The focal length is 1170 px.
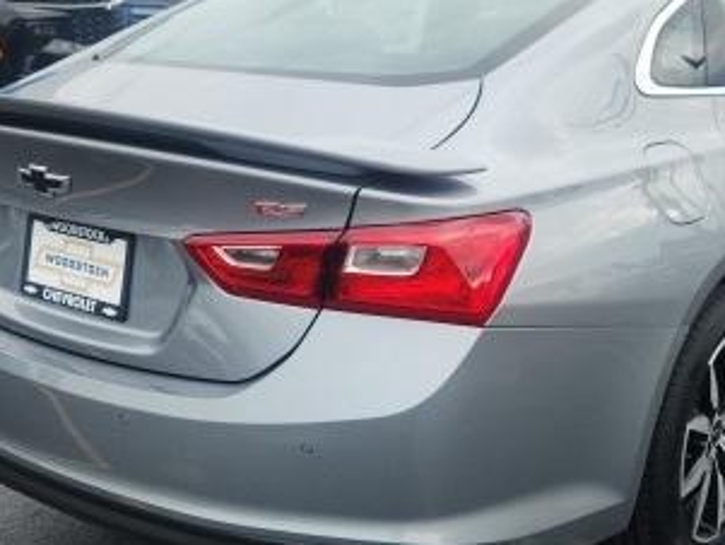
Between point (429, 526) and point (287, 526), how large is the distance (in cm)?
26

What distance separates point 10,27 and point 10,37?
0.23ft

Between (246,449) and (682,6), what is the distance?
1621mm

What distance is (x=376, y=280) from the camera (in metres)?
2.09

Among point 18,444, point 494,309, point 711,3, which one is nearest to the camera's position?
point 494,309

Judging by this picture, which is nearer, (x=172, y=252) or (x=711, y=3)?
(x=172, y=252)

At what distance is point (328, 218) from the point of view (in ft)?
6.91

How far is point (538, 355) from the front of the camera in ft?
7.13

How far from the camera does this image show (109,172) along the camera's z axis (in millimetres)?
2308

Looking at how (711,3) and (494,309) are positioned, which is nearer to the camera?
(494,309)

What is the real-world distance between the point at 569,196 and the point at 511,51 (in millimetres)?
483

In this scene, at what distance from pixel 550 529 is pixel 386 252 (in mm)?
659

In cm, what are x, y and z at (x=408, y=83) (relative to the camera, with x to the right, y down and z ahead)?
(10, -41, 256)

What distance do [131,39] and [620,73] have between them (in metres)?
1.43

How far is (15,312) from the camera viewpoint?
8.47 feet

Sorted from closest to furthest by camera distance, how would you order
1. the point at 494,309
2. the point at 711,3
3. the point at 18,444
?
the point at 494,309
the point at 18,444
the point at 711,3

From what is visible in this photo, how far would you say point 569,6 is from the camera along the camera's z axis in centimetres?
280

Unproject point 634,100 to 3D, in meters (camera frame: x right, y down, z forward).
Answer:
(0.62, -0.39, 2.62)

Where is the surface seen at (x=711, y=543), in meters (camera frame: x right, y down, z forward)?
(0.88, 0.68, 2.86)

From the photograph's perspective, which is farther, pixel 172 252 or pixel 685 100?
pixel 685 100

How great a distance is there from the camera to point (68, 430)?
2.40 metres

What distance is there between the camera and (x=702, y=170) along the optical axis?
2642mm

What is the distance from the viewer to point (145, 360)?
2.31m
